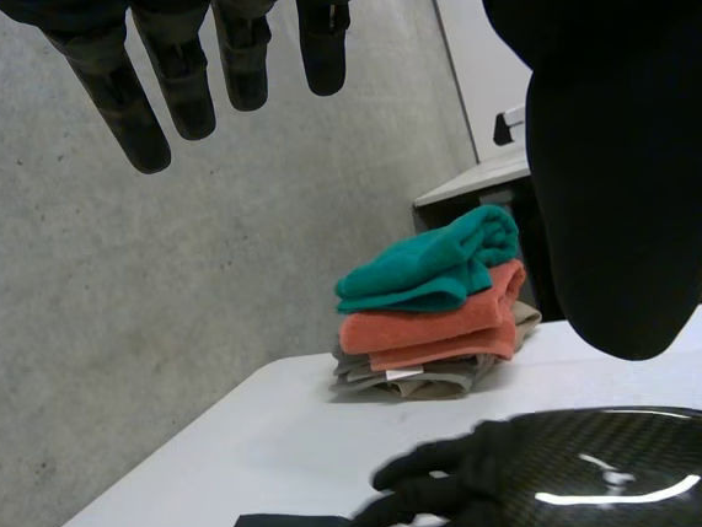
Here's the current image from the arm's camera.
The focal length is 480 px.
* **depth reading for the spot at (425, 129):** 2.079 metres
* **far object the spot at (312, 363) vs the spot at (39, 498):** The spot at (312, 363)
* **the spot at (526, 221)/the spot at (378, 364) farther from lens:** The spot at (526, 221)
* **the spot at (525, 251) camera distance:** 1.690 metres
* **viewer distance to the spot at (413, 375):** 0.571 metres
